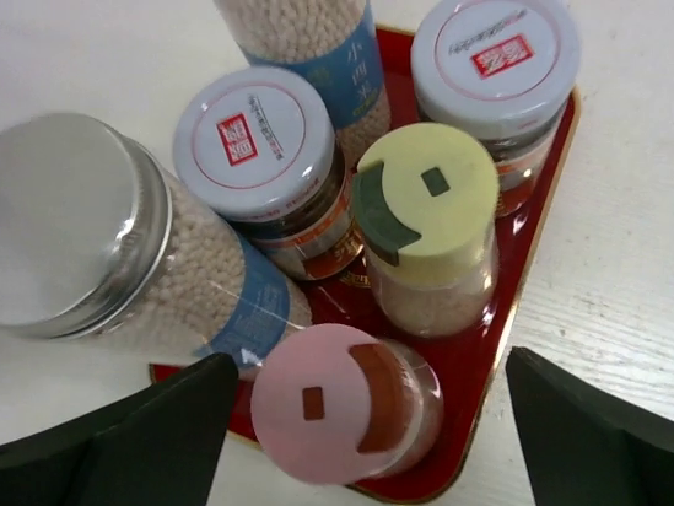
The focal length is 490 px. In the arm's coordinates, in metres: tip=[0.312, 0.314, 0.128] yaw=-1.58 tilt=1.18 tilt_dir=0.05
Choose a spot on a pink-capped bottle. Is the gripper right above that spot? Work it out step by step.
Pink-capped bottle: pixel (329, 403)
Going straight down, the gripper lands at: (370, 361)
Error right in the image ≈ -0.009 m
Error up in the image ≈ -0.014 m
Image right, in the arm's axes = (cos(yaw), sin(yaw)) = (cos(-1.58), sin(-1.58)) = (-0.009, -1.000)
Image up, in the arm's axes = (-sin(yaw), cos(yaw)) = (1.000, -0.009)
Move = error right × image right + error up × image up = -0.009 × (-0.009, -1.000) + (-0.014) × (1.000, -0.009) = (-0.014, 0.009) m
Target = tip + move = (0.312, 0.314) + (-0.014, 0.009) = (0.298, 0.323) m
Length of the move = √((-0.014)² + 0.009²) = 0.017 m
Lined up (within 0.02 m)? 0.017 < 0.02, so yes
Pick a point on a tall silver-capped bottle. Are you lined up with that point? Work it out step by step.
Tall silver-capped bottle: pixel (65, 221)
Going straight down, the gripper lands at: (370, 361)
Error right in the image ≈ -0.064 m
Error up in the image ≈ 0.026 m
Image right, in the arm's axes = (cos(yaw), sin(yaw)) = (cos(-1.58), sin(-1.58)) = (-0.009, -1.000)
Image up, in the arm's axes = (-sin(yaw), cos(yaw)) = (1.000, -0.009)
Move = error right × image right + error up × image up = -0.064 × (-0.009, -1.000) + 0.026 × (1.000, -0.009) = (0.027, 0.064) m
Target = tip + move = (0.312, 0.314) + (0.027, 0.064) = (0.339, 0.378) m
Length of the move = √(0.027² + 0.064²) = 0.069 m
Lined up (within 0.02 m)? 0.069 ≥ 0.02, so no
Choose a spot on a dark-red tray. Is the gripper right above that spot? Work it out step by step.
Dark-red tray: pixel (489, 350)
Going straight down, the gripper lands at: (370, 361)
Error right in the image ≈ 0.043 m
Error up in the image ≈ 0.019 m
Image right, in the arm's axes = (cos(yaw), sin(yaw)) = (cos(-1.58), sin(-1.58)) = (-0.009, -1.000)
Image up, in the arm's axes = (-sin(yaw), cos(yaw)) = (1.000, -0.009)
Move = error right × image right + error up × image up = 0.043 × (-0.009, -1.000) + 0.019 × (1.000, -0.009) = (0.019, -0.043) m
Target = tip + move = (0.312, 0.314) + (0.019, -0.043) = (0.331, 0.271) m
Length of the move = √(0.019² + (-0.043)²) = 0.047 m
Lined up (within 0.02 m)? 0.047 ≥ 0.02, so no
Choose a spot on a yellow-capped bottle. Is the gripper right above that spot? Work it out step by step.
Yellow-capped bottle: pixel (427, 203)
Going straight down, the gripper lands at: (370, 361)
Error right in the image ≈ 0.021 m
Error up in the image ≈ 0.046 m
Image right, in the arm's axes = (cos(yaw), sin(yaw)) = (cos(-1.58), sin(-1.58)) = (-0.009, -1.000)
Image up, in the arm's axes = (-sin(yaw), cos(yaw)) = (1.000, -0.009)
Move = error right × image right + error up × image up = 0.021 × (-0.009, -1.000) + 0.046 × (1.000, -0.009) = (0.046, -0.021) m
Target = tip + move = (0.312, 0.314) + (0.046, -0.021) = (0.358, 0.293) m
Length of the move = √(0.046² + (-0.021)²) = 0.051 m
Lined up (within 0.02 m)? 0.051 ≥ 0.02, so no
